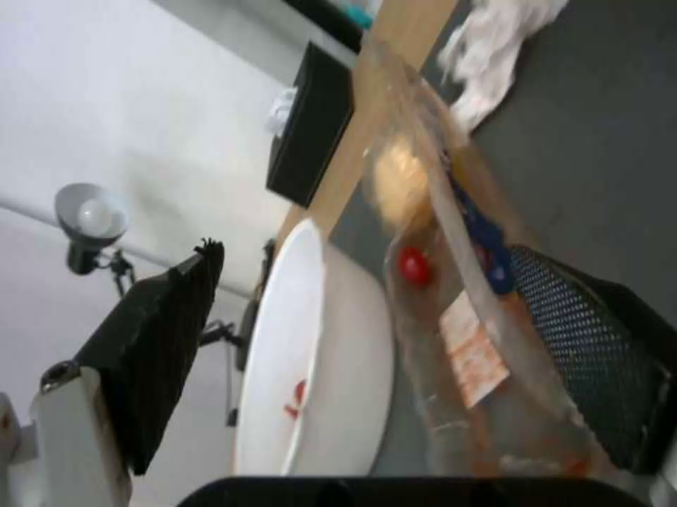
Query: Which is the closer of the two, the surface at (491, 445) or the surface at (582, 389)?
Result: surface at (582, 389)
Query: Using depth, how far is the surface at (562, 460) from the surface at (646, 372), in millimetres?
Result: 142
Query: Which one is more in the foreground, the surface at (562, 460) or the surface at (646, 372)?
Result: surface at (646, 372)
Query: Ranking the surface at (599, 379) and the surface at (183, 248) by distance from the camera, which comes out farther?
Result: surface at (183, 248)
